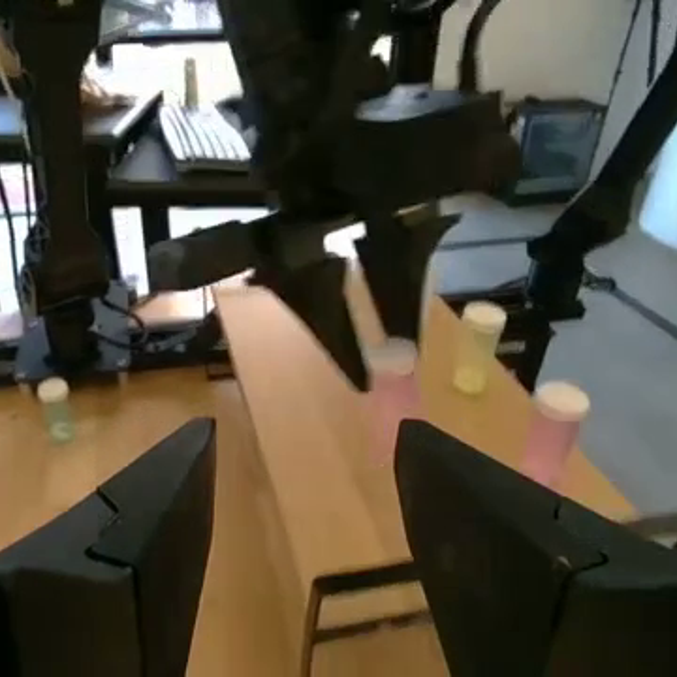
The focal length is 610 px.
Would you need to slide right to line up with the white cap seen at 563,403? Yep
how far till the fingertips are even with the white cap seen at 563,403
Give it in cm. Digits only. 19.8
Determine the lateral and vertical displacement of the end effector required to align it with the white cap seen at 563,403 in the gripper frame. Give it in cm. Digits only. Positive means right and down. 15.5, 8.5
